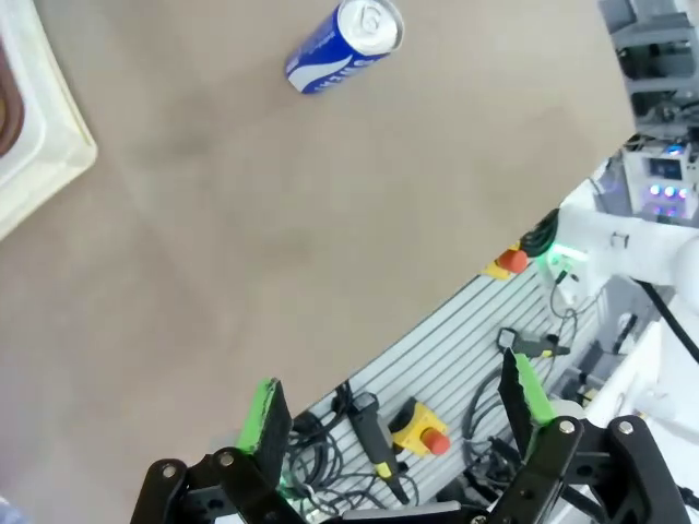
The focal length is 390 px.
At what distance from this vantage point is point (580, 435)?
0.290ft

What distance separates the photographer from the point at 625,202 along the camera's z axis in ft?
7.65

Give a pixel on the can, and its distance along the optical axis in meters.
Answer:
[344,46], 0.237 meters

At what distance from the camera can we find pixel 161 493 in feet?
0.27

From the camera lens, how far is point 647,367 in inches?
37.29

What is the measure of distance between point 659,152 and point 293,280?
274.8 cm

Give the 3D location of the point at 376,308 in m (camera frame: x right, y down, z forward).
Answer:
(0.023, 0.031, 0.446)

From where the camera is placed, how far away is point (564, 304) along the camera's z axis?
806 millimetres

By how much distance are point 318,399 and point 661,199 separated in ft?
9.59

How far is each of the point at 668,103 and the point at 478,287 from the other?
7.880 feet

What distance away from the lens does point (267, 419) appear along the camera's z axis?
11.4cm

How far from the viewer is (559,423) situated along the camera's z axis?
0.09 metres

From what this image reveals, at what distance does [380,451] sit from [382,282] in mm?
345

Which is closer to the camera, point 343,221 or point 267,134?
point 267,134

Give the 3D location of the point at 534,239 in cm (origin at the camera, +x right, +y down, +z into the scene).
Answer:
(33.9, -7.9, 69.6)

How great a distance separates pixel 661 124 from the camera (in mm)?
1858

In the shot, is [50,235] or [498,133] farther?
[498,133]

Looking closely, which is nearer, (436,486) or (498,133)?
(498,133)
